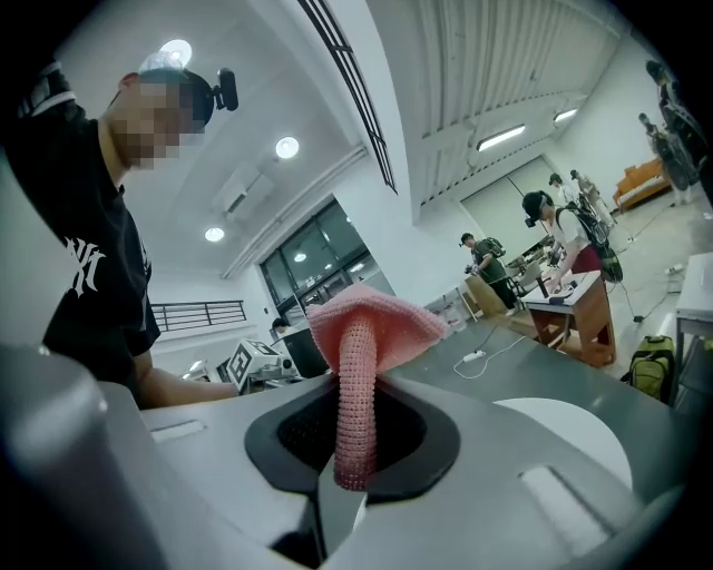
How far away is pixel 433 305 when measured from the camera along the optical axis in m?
3.173

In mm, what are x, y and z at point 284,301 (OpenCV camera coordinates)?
(-2225, 351, 5126)

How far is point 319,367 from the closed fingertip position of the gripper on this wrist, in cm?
170.5

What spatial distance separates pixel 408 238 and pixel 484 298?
214.2cm

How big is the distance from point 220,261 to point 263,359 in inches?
279.79

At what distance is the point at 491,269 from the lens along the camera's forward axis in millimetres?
2373

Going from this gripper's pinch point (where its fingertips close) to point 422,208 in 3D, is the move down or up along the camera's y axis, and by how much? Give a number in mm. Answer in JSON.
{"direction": "up", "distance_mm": 1985}

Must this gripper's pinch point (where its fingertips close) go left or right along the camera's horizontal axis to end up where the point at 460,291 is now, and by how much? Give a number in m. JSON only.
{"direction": "right", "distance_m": 2.301}

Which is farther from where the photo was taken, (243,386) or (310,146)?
(310,146)

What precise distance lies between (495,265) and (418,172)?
6.456 feet

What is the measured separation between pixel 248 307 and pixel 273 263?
1809 millimetres

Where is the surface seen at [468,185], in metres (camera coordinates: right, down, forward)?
(2.729, -2.516, 3.190)

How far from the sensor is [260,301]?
16.932ft

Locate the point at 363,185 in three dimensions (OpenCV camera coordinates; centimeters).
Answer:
(24.6, -279.4, 404.5)

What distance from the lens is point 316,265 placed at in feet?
15.985

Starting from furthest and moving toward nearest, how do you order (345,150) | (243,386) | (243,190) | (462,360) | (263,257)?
(263,257)
(345,150)
(243,190)
(462,360)
(243,386)

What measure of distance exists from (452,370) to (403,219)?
3320 mm

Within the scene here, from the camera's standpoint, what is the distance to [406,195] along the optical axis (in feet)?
8.703

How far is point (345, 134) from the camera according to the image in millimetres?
3189

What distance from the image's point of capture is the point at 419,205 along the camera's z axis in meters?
2.919

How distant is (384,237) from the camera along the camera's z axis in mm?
3928

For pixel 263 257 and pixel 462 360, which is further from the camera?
pixel 263 257

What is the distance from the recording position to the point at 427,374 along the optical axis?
6.753 feet

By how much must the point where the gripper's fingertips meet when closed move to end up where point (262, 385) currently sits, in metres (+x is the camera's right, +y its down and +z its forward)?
(-0.150, 0.110, 0.137)

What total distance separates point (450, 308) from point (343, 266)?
9.328 feet

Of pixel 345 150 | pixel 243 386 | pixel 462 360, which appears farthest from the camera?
pixel 345 150

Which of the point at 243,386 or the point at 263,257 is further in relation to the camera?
the point at 263,257
